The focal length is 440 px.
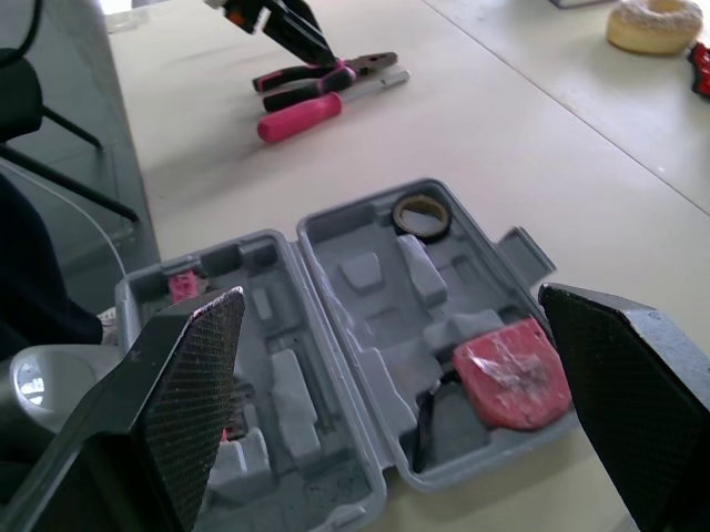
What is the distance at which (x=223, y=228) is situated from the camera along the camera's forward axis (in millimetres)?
345

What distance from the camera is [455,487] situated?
0.735ft

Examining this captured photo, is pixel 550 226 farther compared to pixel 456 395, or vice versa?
pixel 550 226

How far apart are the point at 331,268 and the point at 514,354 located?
133 mm

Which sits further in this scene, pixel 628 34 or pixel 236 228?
pixel 628 34

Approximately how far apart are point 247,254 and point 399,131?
7.57 inches

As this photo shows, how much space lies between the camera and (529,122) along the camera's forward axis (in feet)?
1.322

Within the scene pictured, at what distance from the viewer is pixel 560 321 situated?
0.305 feet

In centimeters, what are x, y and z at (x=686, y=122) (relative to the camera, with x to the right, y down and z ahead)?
(30.2, -13.4, 39.3)

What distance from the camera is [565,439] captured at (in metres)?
0.236

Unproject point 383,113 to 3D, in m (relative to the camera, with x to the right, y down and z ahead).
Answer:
(0.027, -0.151, 0.423)

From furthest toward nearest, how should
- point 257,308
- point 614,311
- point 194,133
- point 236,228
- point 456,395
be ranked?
point 194,133, point 236,228, point 257,308, point 456,395, point 614,311

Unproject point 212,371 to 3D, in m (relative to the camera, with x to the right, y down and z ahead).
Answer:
(-0.026, 0.019, 0.081)

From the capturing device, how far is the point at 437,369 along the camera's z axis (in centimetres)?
26.0

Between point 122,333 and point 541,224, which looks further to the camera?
point 541,224

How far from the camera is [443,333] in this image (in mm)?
267

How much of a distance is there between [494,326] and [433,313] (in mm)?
39

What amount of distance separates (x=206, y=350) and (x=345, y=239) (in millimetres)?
251

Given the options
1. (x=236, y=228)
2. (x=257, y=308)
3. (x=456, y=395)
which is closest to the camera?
(x=456, y=395)

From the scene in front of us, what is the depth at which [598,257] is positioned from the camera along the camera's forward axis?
1.001ft

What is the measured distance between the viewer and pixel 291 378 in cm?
25.0

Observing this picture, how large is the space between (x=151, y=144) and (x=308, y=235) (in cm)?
21.1

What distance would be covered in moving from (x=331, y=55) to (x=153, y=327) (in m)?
0.396
